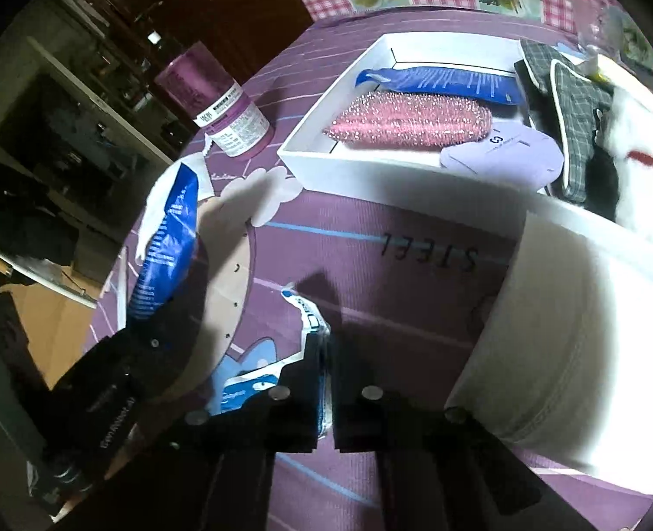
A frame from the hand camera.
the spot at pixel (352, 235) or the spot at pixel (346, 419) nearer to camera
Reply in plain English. Looks like the spot at pixel (346, 419).
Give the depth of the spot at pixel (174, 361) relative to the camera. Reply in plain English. The depth is 7.0 in.
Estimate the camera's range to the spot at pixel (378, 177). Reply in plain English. The camera is 5.1 in from the spot at pixel (378, 177).
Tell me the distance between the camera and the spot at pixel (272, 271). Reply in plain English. 6.7 in from the camera.
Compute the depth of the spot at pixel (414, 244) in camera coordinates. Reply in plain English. Around 5.3 in.
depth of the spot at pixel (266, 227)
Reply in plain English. Its depth is about 7.4 in.
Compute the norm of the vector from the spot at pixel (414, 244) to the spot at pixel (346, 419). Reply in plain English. Looks like 3.7 in.
